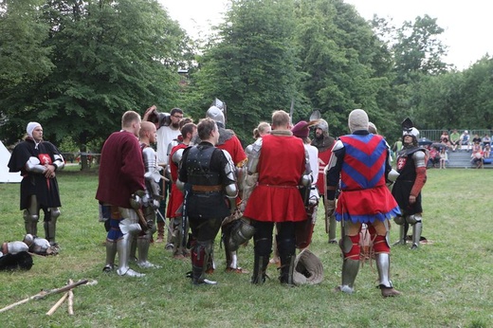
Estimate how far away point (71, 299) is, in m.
5.07
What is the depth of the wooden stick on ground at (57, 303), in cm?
498.8
